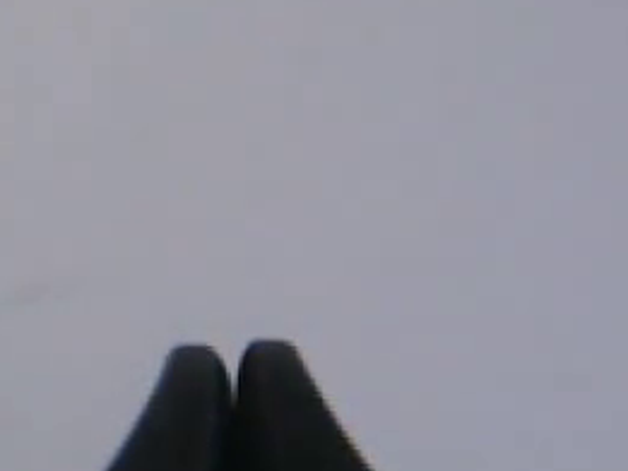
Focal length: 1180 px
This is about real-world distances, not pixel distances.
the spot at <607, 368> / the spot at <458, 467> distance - 59 mm
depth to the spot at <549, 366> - 387 mm
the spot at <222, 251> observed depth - 405 mm
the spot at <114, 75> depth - 444 mm
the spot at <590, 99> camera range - 445 mm
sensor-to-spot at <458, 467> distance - 368 mm
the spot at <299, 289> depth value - 398 mm
